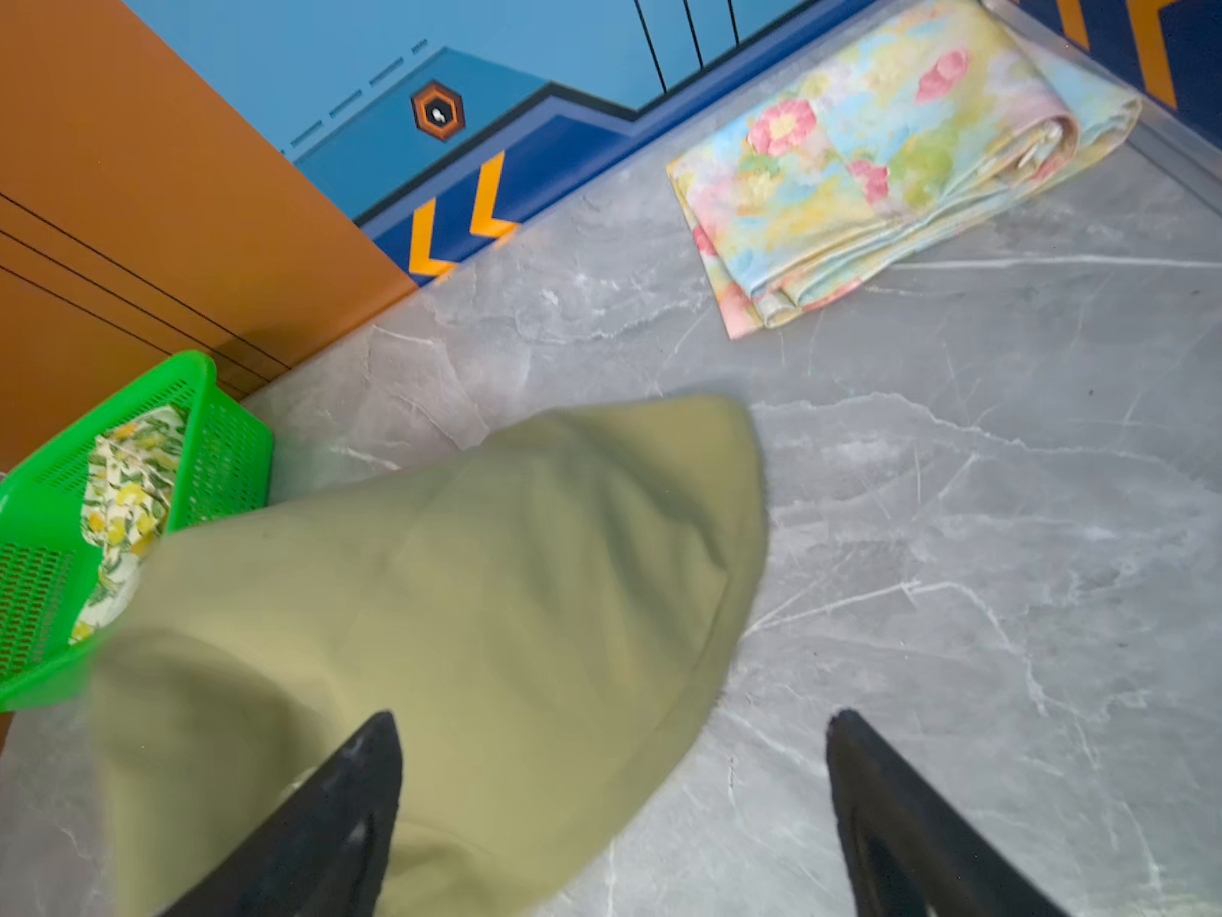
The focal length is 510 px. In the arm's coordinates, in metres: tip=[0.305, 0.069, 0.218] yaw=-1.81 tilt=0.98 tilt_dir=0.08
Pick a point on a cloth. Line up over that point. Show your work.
Cloth: pixel (942, 119)
Going straight down, the gripper lands at: (776, 714)
Gap right in the image ≈ 0.151 m
Gap up in the image ≈ 0.320 m
Image right, in the arm's axes = (cos(yaw), sin(yaw)) = (cos(-1.81), sin(-1.81)) = (-0.237, -0.972)
Image up, in the arm's axes = (-sin(yaw), cos(yaw)) = (0.972, -0.237)
Move = gap right × image right + gap up × image up = 0.151 × (-0.237, -0.972) + 0.320 × (0.972, -0.237) = (0.275, -0.223) m
New position = tip + move = (0.305, 0.069) + (0.275, -0.223) = (0.580, -0.154) m
Distance to move = √(0.275² + (-0.223)²) = 0.354 m
Lined up before moving (within 0.02 m)? 0.354 ≥ 0.02, so no
